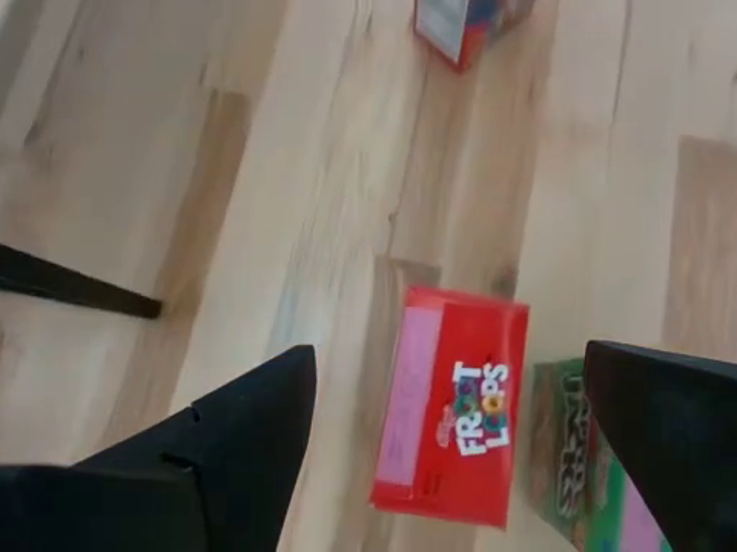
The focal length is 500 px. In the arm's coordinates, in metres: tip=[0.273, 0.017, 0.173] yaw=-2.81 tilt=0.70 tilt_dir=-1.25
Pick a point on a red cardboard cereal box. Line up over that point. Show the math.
Red cardboard cereal box: at (449, 431)
Where the gripper would land: (434, 396)
Gap right in the image ~ 0.005 m
Gap up in the image ~ -0.011 m
Image right, in the arm's axes = (cos(yaw), sin(yaw)) = (cos(-2.81), sin(-2.81)) = (-0.946, -0.326)
Image up, in the arm's axes = (-sin(yaw), cos(yaw)) = (0.326, -0.946)
Move = gap right * image right + gap up * image up = 0.005 * (-0.946, -0.326) + (-0.011) * (0.326, -0.946) = (-0.008, 0.009) m
Target = tip + move = (0.273, 0.017) + (-0.008, 0.009) = (0.265, 0.026) m
Distance to move = sqrt((-0.008)**2 + 0.009**2) = 0.012 m
Lined up to begin with (within 0.02 m)? 0.012 < 0.02, so yes
